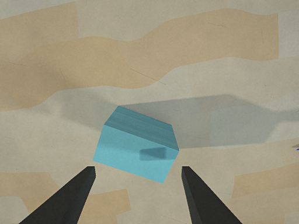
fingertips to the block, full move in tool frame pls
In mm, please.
left: 1, then up: 12, then forward: 15
